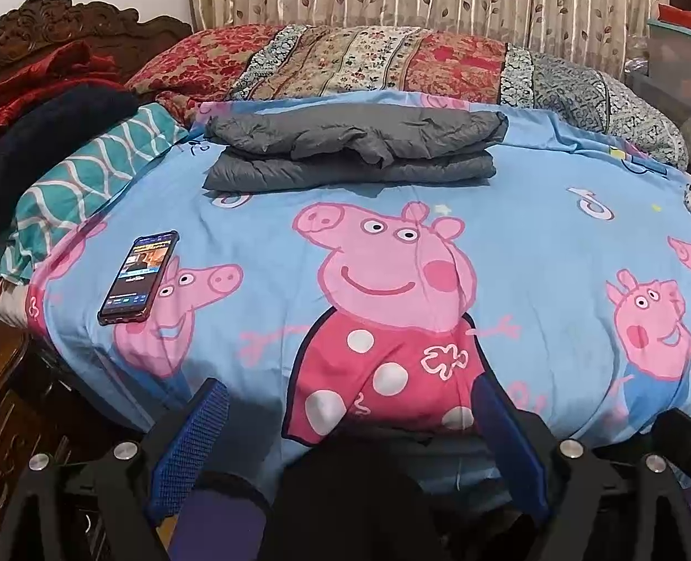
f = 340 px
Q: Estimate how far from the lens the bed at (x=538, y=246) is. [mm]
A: Approx. 387 mm.
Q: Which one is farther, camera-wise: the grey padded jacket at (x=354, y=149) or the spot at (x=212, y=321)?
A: The grey padded jacket at (x=354, y=149).
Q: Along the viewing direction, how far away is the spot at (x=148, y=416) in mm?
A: Approx. 377 mm.
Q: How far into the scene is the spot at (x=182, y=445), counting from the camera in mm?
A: Approx. 73 mm.
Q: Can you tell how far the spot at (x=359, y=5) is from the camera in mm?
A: Approx. 1069 mm.
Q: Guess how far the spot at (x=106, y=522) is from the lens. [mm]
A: Approx. 40 mm.
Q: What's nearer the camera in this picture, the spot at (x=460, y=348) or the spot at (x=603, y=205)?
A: The spot at (x=460, y=348).
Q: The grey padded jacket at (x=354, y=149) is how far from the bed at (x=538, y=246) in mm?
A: Approx. 275 mm.
